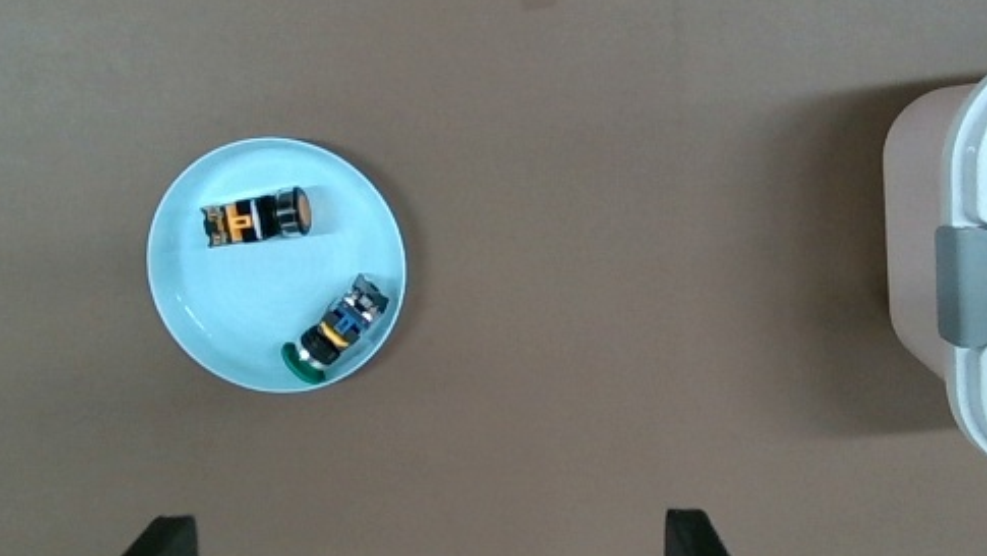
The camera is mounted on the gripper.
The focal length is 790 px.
Operator: To push the orange switch away from the gripper, which side of it should your hand go on, right or left, as seen from the camera?
A. right
B. left
Robot: A
Operator: Scanning the camera image from right to left, does the green cap located at x=334, y=328 show up earlier than the gripper?
A. yes
B. no
Robot: B
Operator: Compared with the left side of the image, does the right side show less or more of the orange switch?
A. less
B. more
Robot: A
Operator: If this photo were rotated 180 degrees, which side would the green cap located at x=334, y=328 be on, right or left?
A. right
B. left
Robot: A
